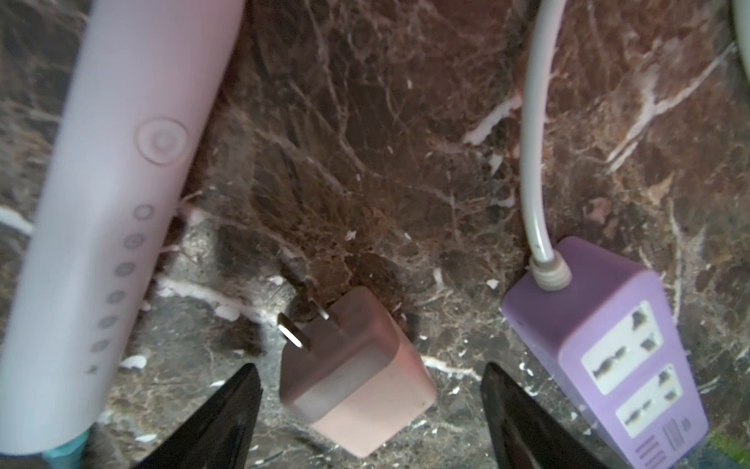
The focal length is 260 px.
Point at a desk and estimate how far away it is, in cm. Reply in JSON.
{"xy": [386, 142], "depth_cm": 9.1}
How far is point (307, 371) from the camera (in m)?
0.084
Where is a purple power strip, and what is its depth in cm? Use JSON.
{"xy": [608, 345], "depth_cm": 10.5}
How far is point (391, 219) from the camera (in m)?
0.100
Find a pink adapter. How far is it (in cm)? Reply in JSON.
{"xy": [356, 373], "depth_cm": 8.3}
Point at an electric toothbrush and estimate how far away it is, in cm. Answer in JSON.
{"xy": [102, 203], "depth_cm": 5.9}
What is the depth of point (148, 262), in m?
0.071
